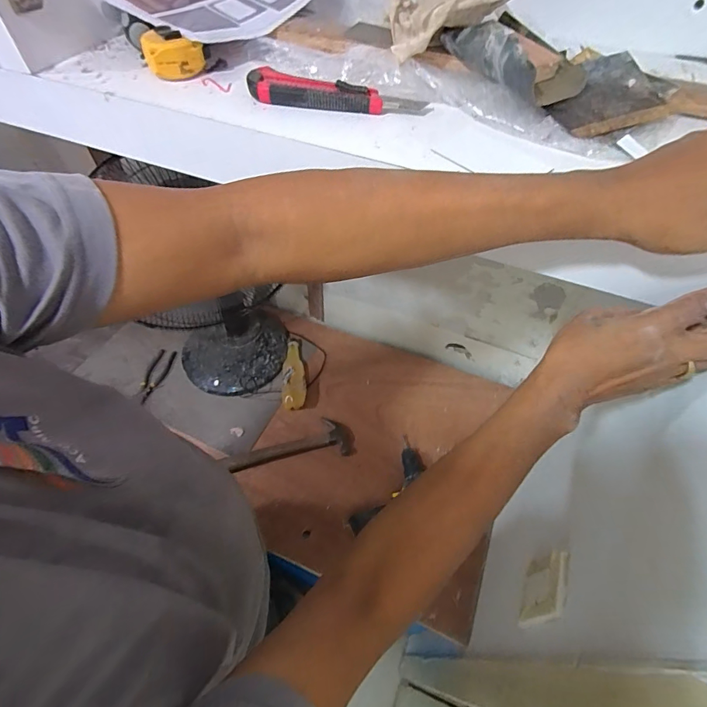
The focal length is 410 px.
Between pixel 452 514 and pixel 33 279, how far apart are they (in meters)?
0.32

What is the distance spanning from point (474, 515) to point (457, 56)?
17.35 inches

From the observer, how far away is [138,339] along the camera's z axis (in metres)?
1.22

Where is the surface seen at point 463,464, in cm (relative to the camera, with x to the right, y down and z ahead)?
(9.4, 9.6, 35.0)

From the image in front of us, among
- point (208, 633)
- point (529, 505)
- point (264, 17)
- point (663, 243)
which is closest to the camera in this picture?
point (663, 243)

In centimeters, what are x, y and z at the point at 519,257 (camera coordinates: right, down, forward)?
(14.7, -8.5, 36.0)

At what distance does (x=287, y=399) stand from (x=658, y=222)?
0.89 metres

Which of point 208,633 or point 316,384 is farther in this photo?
point 316,384

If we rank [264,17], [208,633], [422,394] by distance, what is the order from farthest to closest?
[422,394] > [264,17] > [208,633]

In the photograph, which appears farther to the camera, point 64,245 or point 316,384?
point 316,384

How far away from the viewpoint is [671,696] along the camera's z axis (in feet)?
0.85

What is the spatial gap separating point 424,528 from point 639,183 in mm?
289

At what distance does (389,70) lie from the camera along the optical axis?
0.40 meters

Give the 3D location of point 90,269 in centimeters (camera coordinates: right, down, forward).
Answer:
(-14.5, -4.7, 22.5)

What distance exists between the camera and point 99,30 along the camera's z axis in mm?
479

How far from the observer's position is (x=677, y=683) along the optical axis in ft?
0.85

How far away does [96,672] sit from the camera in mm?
186

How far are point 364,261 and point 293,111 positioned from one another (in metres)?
0.21

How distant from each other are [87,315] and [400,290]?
2.768 feet

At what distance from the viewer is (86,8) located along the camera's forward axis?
0.46 metres

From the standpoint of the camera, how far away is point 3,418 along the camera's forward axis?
8.08 inches

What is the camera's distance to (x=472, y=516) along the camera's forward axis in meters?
0.33

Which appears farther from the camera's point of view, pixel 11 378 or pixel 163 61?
pixel 163 61
